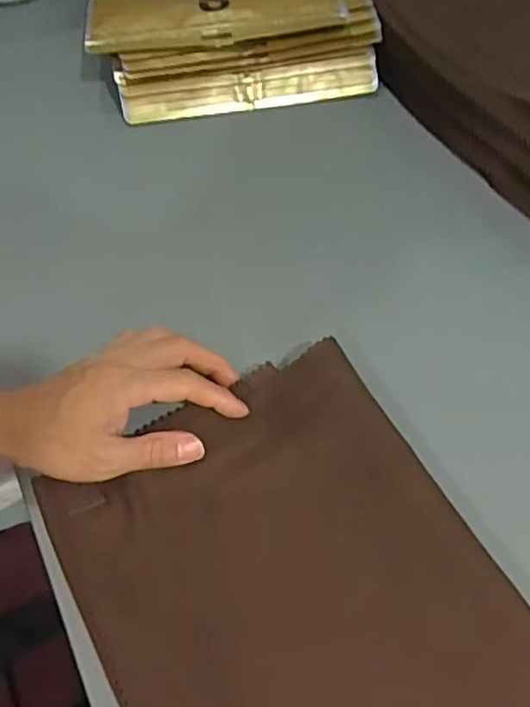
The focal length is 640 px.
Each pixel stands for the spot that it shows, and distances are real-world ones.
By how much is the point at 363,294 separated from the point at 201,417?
373 mm

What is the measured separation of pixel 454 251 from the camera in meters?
0.643

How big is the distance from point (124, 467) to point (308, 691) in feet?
0.549

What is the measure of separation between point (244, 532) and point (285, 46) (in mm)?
467

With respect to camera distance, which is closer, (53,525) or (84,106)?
(53,525)

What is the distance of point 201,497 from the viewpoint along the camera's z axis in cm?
39.6

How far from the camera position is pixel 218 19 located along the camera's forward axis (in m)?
0.612

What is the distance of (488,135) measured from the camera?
0.547 m

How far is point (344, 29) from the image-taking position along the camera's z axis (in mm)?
626

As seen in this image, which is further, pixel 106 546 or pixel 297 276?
pixel 297 276

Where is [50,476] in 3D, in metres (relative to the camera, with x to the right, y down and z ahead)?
(-0.133, 0.076, 0.391)

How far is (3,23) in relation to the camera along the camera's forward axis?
707 mm

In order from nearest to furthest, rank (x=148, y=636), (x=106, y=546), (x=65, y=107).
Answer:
(x=148, y=636) → (x=106, y=546) → (x=65, y=107)

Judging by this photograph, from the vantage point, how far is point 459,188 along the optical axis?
0.597 m

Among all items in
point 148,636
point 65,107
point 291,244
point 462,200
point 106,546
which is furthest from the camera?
point 291,244

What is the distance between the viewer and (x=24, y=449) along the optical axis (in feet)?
1.263

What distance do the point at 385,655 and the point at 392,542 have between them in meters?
0.062

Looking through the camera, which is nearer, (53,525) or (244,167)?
(53,525)

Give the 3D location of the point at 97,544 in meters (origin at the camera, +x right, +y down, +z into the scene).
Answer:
(-0.101, 0.116, 0.381)

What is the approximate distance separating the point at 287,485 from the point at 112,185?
1.356 ft

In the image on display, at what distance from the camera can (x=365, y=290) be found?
0.750 m

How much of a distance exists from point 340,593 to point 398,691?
5.9cm

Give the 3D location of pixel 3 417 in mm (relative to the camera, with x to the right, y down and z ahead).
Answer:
(-160, 40, 388)
